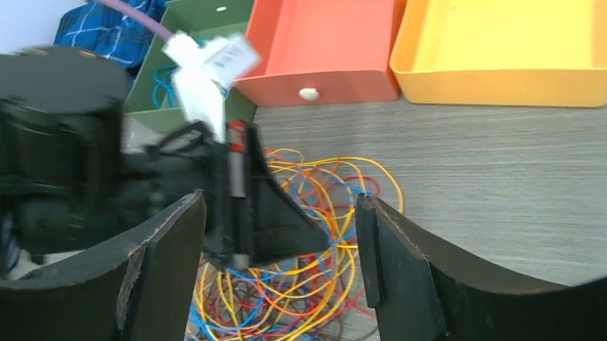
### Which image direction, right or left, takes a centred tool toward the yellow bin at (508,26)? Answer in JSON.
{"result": "right"}

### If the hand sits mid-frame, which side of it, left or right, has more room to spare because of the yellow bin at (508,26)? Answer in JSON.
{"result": "left"}

